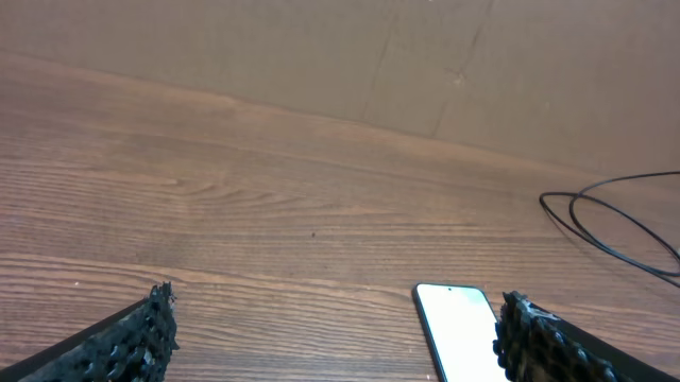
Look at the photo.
Query: Which side would I find the phone on relative to my fingers, left or right?
A: right
B: left
Result: A
Query: Quick check: fingertips to the phone, along the approach axis, how far?
A: 258 mm
B: 162 mm
Result: B
Query: Vertically, in the gripper's view, how far is the phone from the jaws' center line?
A: 167 mm up
B: 167 mm down
Result: B
